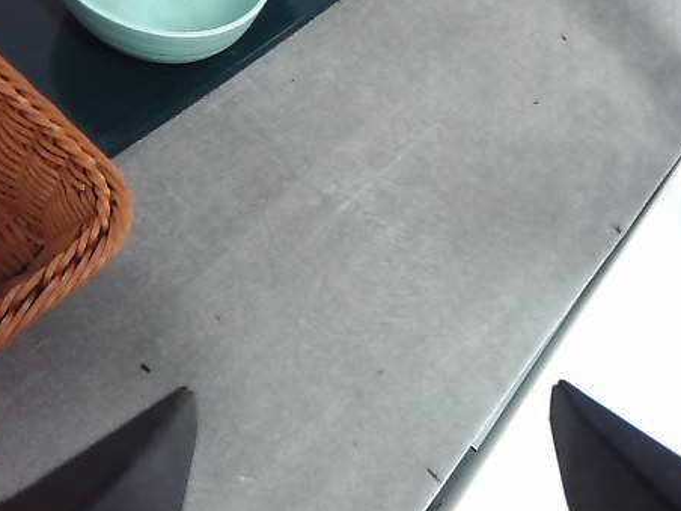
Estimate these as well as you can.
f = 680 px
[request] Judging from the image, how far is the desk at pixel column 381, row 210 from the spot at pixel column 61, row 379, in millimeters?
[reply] 197 mm
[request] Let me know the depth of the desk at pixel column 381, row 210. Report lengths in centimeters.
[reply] 41.7 cm
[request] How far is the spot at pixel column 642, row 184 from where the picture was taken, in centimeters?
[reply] 48.8 cm
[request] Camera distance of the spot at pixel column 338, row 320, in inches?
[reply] 15.1 in
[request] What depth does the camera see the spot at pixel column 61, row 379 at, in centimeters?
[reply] 33.3 cm
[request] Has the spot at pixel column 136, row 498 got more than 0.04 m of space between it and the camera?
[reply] yes
